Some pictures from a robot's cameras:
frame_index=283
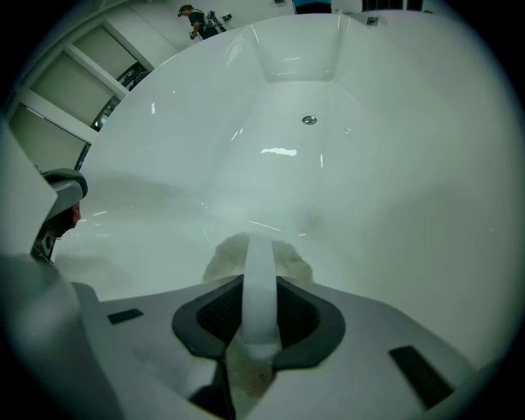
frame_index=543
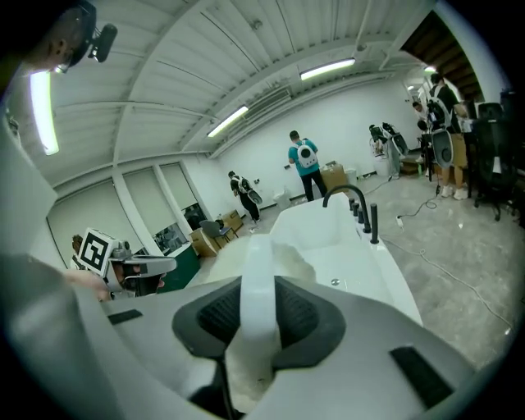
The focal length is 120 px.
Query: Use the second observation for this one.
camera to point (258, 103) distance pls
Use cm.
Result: 225 centimeters
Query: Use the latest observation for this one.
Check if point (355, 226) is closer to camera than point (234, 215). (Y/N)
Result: Y
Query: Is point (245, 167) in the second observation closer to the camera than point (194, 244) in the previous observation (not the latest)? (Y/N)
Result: N
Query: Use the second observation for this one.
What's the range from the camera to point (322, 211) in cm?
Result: 122 centimeters
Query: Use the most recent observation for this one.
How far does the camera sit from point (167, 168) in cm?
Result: 253 centimeters
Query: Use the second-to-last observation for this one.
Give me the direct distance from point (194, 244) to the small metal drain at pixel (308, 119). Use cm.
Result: 70 centimeters
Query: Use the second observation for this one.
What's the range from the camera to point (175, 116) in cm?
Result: 162 centimeters
